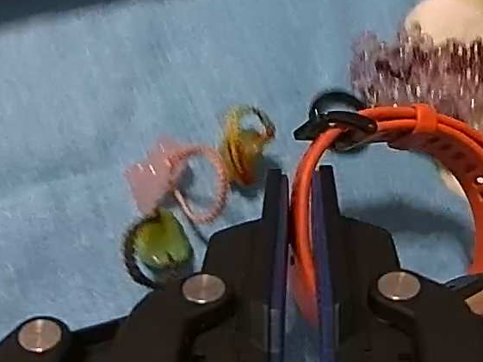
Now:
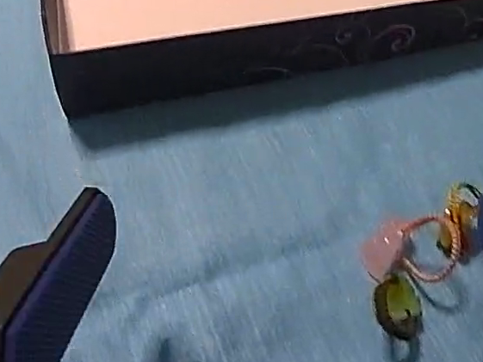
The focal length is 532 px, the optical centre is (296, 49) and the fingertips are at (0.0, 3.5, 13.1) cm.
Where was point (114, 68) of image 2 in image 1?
out of view
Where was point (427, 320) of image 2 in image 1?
[198, 265]
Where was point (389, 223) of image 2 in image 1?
[159, 147]
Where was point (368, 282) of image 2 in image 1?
[134, 214]
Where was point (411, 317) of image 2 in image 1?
[174, 263]
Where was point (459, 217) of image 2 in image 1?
[239, 149]
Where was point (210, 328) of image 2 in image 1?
out of view
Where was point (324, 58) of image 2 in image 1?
out of view
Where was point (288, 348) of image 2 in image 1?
[42, 288]
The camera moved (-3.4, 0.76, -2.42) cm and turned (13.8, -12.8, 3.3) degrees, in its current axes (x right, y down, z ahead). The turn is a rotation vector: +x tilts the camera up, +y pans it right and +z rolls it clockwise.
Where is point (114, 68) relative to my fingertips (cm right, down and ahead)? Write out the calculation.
In image 1: out of view, so can't triangulate
Depth by eye ≈ 17.9 cm
Right of the camera ≈ -6.4 cm
Down from the camera ≈ 0.7 cm
From the fingertips = (right, down, depth) - fingertips = (-6.4, 0.7, 17.9) - (0.0, 3.5, 13.1) = (-6.4, -2.8, 4.8) cm
Is that point where the fingertips would close? no
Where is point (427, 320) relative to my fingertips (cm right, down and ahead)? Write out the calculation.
In image 1: (198, 265)
Lens distortion: too large to triangulate
Depth by eye ≈ 14.5 cm
Right of the camera ≈ 4.0 cm
Down from the camera ≈ 8.4 cm
From the fingertips = (right, down, depth) - fingertips = (4.0, 8.4, 14.5) - (0.0, 3.5, 13.1) = (4.0, 4.9, 1.4) cm
Is that point where the fingertips would close? no
